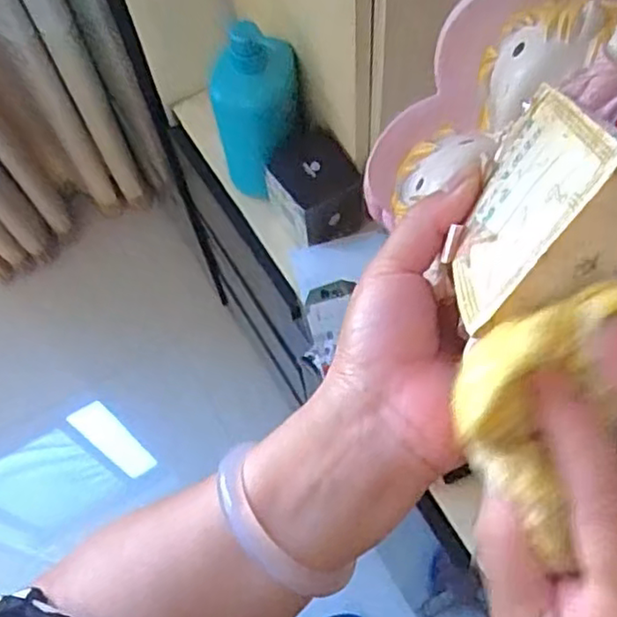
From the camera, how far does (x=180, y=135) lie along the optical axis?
91.3cm

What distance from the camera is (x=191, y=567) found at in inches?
10.47

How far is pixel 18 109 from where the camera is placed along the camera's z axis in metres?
1.381

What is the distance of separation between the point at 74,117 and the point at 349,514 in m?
1.377

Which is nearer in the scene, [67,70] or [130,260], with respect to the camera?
[67,70]

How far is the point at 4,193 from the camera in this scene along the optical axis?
4.805 feet

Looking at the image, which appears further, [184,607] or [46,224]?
[46,224]

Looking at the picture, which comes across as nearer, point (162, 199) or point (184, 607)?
point (184, 607)

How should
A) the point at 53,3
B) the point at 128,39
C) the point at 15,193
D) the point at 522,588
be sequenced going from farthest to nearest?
the point at 15,193
the point at 53,3
the point at 128,39
the point at 522,588

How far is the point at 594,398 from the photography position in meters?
0.205

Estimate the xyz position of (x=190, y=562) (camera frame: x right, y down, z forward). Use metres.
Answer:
(-0.047, 0.101, 0.266)

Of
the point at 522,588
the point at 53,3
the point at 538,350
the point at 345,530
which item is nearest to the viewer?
the point at 538,350

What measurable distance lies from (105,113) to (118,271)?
1.789 ft

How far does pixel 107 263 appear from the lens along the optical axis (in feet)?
6.015

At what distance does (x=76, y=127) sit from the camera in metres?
1.449

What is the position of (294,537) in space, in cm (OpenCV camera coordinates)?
(-0.5, 8.7, 25.5)

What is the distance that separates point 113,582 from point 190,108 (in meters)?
0.752

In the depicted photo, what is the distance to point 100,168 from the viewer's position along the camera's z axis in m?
1.570

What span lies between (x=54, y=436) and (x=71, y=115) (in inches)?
65.47

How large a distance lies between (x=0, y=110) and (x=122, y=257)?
558 mm

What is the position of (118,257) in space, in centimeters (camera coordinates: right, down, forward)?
(-51.6, -13.8, 182.8)

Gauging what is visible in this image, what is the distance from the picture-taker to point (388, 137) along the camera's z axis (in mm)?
335

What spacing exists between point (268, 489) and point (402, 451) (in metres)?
0.055
